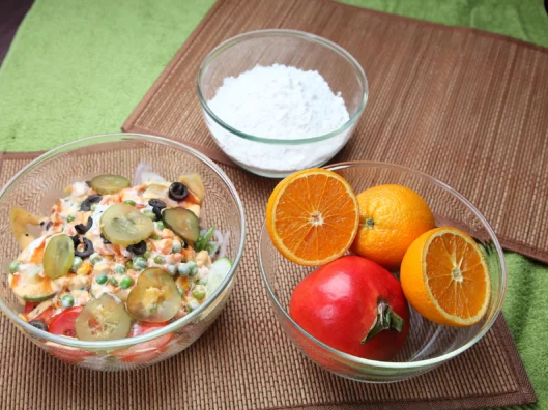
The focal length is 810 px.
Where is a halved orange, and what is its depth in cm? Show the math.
Location: (446, 277)
Endpoints: (426, 232), (468, 325)
Span in pixels = sqrt((468 - 426)**2 + (325 - 232)**2) = 102 px
True span ~ 7.4 cm
Depth = focal length * true span / span in pixels = 810 * 7.4 / 102 = 58.8 cm
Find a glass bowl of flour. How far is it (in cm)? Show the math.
Location: (280, 99)
Endpoints: (199, 95), (365, 104)
Span in pixels = sqrt((365 - 199)**2 + (104 - 95)**2) = 166 px
True span ~ 15.7 cm
Depth = focal length * true span / span in pixels = 810 * 15.7 / 166 = 76.6 cm
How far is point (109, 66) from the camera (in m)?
0.857
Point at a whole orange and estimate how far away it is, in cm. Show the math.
Location: (390, 223)
Endpoints: (370, 259), (409, 188)
Span in pixels = sqrt((409 - 370)**2 + (259 - 188)**2) = 81 px
True span ~ 6.2 cm
Depth = focal length * true span / span in pixels = 810 * 6.2 / 81 = 62.0 cm
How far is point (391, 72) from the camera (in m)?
0.844
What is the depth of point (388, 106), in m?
0.813
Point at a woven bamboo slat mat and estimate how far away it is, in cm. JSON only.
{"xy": [213, 361], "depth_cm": 62.9}
